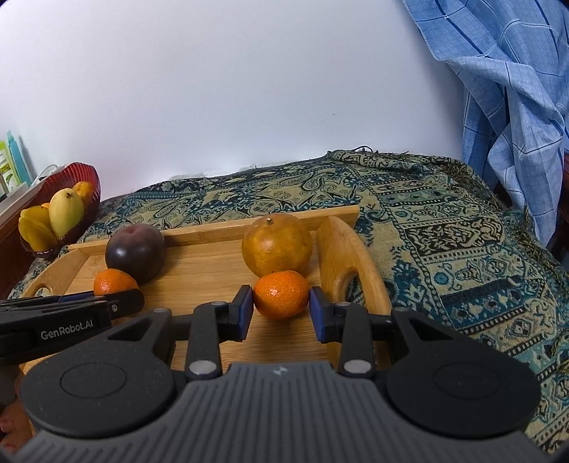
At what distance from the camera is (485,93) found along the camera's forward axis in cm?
34.7

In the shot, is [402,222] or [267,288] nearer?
[267,288]

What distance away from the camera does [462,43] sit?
11.88 inches

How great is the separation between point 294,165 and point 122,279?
0.35 meters

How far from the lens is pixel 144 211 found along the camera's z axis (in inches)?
15.76

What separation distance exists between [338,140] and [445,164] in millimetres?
226

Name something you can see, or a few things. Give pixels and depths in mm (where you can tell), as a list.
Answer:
- patterned cloth (445,228): 236 mm
- brownish-yellow orange (276,245): 182 mm
- plum (135,253): 213 mm
- red glass bowl (84,175)
- wooden tray (199,281): 220 mm

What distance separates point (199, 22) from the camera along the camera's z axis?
0.38m

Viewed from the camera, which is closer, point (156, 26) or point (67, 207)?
point (67, 207)

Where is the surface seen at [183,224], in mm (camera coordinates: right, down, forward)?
(-128, -4, 328)

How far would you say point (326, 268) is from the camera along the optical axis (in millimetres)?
200

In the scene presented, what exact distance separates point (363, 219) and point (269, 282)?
0.16m

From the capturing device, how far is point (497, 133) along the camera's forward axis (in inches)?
14.50

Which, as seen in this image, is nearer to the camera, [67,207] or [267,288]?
[267,288]

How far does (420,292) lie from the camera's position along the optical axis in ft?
0.58

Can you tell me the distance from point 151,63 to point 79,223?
345 millimetres

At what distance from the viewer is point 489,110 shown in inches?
14.18

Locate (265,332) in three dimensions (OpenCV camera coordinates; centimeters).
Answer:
(-1.1, 7.0, 16.8)
